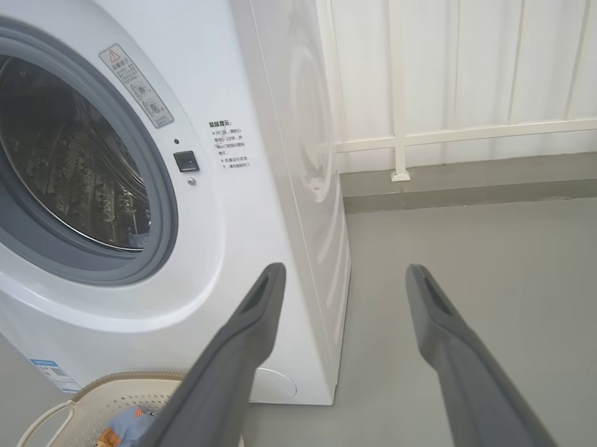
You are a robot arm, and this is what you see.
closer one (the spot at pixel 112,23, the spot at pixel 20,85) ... spot at pixel 112,23
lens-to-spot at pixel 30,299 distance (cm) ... 52
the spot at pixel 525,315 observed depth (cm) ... 59
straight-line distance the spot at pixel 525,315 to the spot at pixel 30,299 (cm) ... 93
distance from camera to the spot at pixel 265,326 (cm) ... 8
